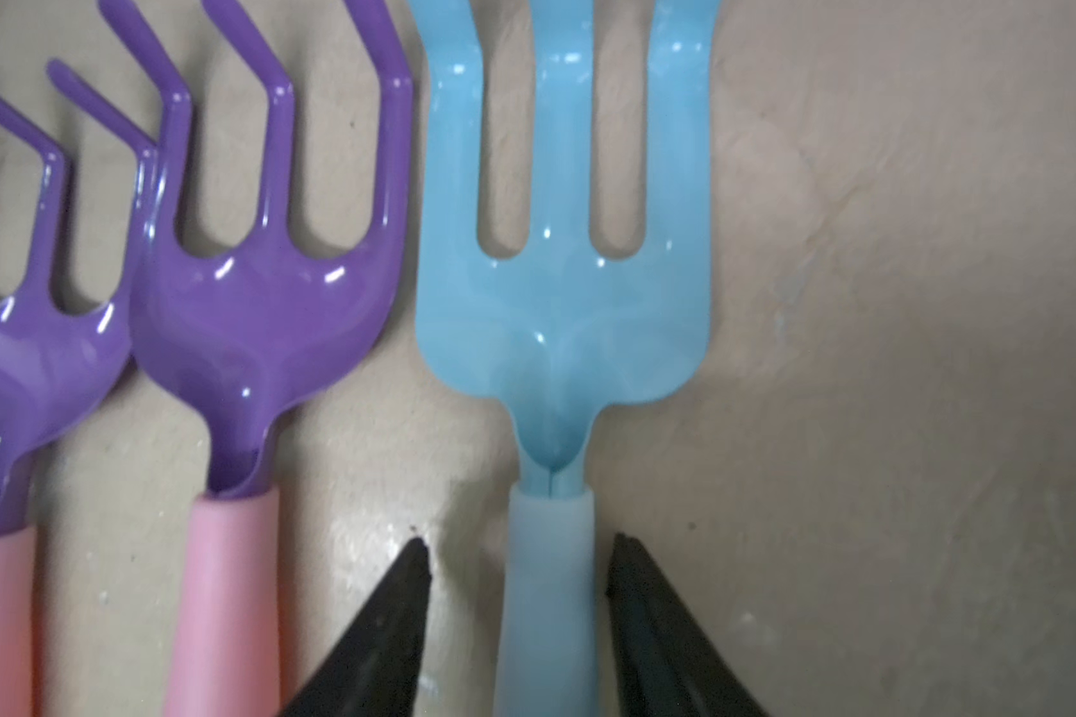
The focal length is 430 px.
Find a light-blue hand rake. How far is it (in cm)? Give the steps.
Position in the image: (562, 330)
Opposite edges: (417, 332), (708, 332)
Span in the image = 708 - 417 = 291 px
True span ≈ 6.7 cm
Depth = focal length × true span / span in the image = 430 × 6.7 / 291 = 9.9 cm
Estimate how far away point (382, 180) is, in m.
0.109
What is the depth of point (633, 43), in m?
0.105
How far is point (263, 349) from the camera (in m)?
0.108
